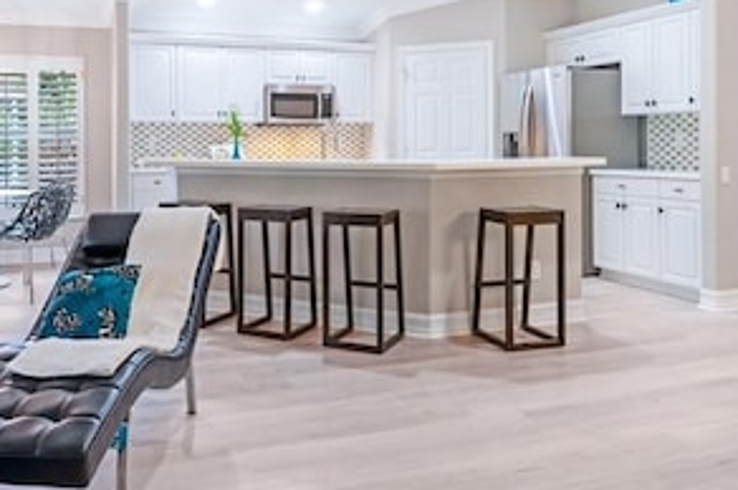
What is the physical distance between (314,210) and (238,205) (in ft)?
1.92

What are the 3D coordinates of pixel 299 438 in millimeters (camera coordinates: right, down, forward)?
(-293, 762, 3125)

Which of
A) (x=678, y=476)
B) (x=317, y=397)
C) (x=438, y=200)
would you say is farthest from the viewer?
(x=438, y=200)

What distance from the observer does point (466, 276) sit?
479cm

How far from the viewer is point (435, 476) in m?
2.83

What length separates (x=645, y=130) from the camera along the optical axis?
6941 mm

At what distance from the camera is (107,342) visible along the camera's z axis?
2.79m

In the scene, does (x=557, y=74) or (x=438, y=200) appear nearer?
(x=438, y=200)

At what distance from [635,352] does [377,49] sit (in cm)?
502

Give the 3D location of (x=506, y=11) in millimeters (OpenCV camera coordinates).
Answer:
(1309, -2275, 7233)

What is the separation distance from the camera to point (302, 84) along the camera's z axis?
8.15m

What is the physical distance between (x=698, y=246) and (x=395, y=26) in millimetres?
3935

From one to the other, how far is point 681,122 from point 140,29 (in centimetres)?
532

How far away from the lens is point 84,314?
3055mm

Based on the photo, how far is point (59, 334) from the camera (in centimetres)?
300

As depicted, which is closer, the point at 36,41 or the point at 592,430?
the point at 592,430

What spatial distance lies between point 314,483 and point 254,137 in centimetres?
602

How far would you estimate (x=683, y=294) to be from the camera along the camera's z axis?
5.95 meters

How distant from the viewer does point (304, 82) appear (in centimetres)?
817

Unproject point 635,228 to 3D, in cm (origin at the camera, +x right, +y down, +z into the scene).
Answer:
(213, -17, 639)

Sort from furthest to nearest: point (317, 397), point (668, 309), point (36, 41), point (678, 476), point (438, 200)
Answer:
point (36, 41) > point (668, 309) > point (438, 200) > point (317, 397) > point (678, 476)

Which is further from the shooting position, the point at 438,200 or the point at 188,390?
the point at 438,200

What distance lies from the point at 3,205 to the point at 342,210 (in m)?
4.41
